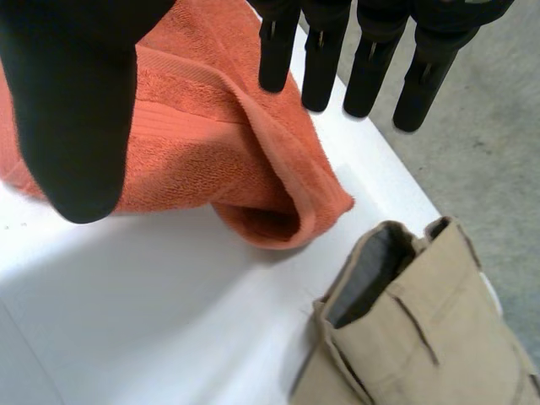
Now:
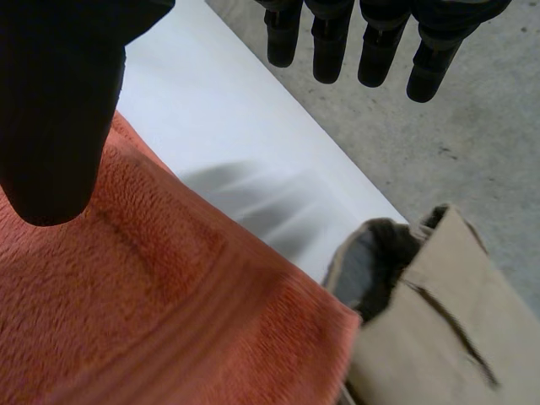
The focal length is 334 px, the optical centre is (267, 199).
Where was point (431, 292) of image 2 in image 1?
[404, 301]
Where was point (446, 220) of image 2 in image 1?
[444, 234]
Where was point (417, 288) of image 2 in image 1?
[394, 297]
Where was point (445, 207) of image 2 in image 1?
[448, 221]
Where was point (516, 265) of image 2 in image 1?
[531, 256]
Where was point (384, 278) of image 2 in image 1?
[391, 268]
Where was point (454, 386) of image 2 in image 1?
[404, 361]
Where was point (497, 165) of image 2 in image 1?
[529, 164]
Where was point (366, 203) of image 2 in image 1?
[394, 191]
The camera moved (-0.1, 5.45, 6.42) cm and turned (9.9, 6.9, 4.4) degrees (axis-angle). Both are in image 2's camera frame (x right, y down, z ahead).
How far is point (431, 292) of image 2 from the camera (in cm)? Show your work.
In image 1: (404, 301)
Lens distortion: small
With the camera's turn undone = (404, 301) rotated by (-9.9, -6.9, -4.4) degrees = (376, 352)
Parallax in y = 352 - 292 = 60 px
Pixels from centre = 352 - 199 = 153 px
Depth = (focal length * move down - pixels from centre * move ahead) / parallax = (334 * 5.45 - 153 * 6.42) / 60 = (1820.3 - 982.26) / 60 = 838.04 / 60 = 14.0 cm
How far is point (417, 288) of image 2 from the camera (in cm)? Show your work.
In image 1: (394, 297)
Lens distortion: small
With the camera's turn undone = (394, 297) rotated by (-9.9, -6.9, -4.4) degrees = (366, 349)
Parallax in y = 349 - 288 = 61 px
Pixels from centre = 349 - 199 = 150 px
Depth = (focal length * move down - pixels from centre * move ahead) / parallax = (334 * 5.45 - 150 * 6.42) / 61 = (1820.3 - 963) / 61 = 857.3 / 61 = 14.1 cm
